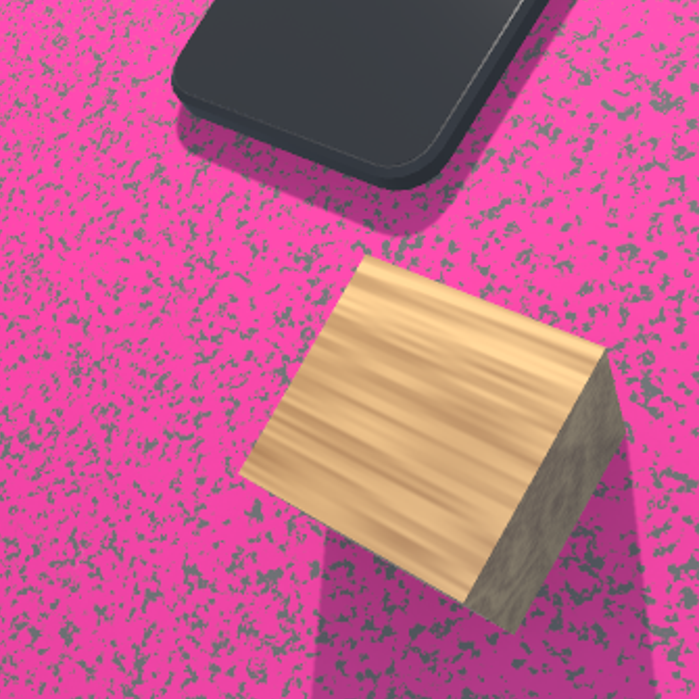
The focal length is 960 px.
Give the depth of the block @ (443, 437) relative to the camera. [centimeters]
13.8cm
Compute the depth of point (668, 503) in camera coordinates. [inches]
6.4in
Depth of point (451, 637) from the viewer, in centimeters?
16.6cm
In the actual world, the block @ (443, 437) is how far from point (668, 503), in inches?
1.9in
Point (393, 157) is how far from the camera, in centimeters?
19.7cm
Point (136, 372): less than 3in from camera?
no
